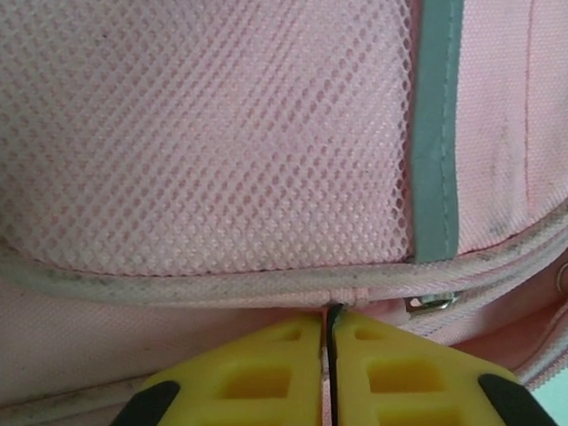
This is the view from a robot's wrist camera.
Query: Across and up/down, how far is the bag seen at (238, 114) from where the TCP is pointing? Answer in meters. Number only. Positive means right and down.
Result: -0.015, -0.049
